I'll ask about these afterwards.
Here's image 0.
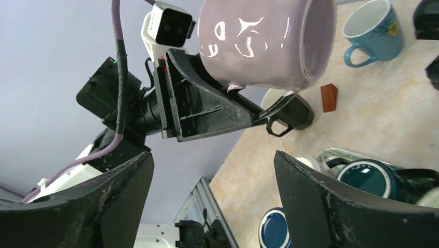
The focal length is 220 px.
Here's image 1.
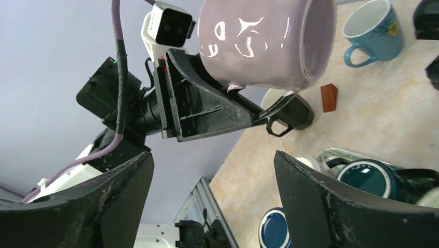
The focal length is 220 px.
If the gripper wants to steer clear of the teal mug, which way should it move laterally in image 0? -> Left
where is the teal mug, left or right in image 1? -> Right
